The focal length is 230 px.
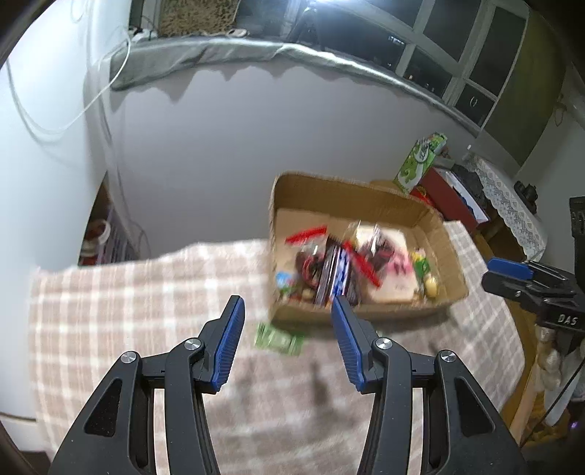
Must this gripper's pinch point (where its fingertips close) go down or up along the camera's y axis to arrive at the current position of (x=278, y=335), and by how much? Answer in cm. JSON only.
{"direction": "down", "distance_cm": 5.8}

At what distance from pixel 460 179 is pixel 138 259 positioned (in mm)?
1468

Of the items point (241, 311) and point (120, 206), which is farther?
point (120, 206)

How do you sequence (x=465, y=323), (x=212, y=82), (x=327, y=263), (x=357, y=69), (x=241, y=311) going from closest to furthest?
1. (x=241, y=311)
2. (x=327, y=263)
3. (x=465, y=323)
4. (x=212, y=82)
5. (x=357, y=69)

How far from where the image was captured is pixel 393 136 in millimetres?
707

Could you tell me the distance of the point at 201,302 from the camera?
212 millimetres

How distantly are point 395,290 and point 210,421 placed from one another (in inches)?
9.08

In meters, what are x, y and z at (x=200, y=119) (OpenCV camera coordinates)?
(-0.223, -0.313, 0.477)

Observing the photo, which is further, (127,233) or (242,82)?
(127,233)

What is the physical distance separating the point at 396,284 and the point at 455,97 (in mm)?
2173

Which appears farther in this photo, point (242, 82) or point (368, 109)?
point (368, 109)

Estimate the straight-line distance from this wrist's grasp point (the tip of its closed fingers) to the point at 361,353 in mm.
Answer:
62

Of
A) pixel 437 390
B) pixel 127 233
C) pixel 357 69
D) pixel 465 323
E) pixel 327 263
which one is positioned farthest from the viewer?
pixel 127 233

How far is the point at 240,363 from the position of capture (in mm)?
187

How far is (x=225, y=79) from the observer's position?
1.353 ft

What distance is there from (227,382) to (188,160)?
22.70 inches

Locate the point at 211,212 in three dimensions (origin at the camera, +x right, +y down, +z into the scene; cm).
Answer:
(-27.0, -10.7, 75.5)

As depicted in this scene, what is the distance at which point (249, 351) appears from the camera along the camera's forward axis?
0.196 m

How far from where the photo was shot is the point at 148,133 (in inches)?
17.57

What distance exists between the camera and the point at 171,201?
0.653 metres

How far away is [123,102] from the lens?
34.7cm

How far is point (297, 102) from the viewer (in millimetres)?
520

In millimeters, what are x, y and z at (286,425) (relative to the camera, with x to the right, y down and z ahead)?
(-2, 168, 158)

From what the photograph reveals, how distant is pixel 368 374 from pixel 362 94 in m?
0.709

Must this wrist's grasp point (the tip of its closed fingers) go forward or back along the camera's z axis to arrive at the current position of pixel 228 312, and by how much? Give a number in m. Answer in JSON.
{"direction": "back", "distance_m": 0.031}

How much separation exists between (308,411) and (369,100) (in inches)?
29.70

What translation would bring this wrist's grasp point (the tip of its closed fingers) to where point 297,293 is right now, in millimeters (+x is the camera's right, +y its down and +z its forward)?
(9, 14, 84)
